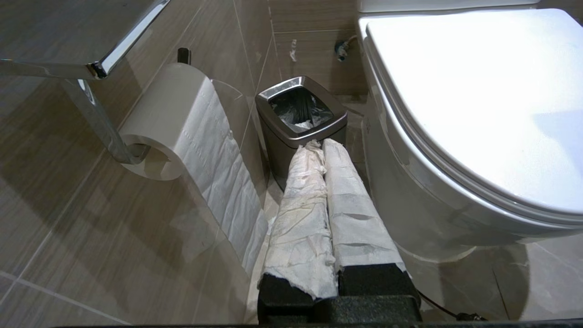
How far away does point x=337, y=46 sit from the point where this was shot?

about 104.4 centimetres

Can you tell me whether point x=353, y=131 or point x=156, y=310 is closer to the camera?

point x=156, y=310

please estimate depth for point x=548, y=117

about 42.7 centimetres

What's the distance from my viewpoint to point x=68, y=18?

about 17.9 centimetres

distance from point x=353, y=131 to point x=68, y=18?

about 94.1 centimetres

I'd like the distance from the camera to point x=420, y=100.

about 47.0 centimetres

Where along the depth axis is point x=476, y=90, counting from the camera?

about 47.4 centimetres

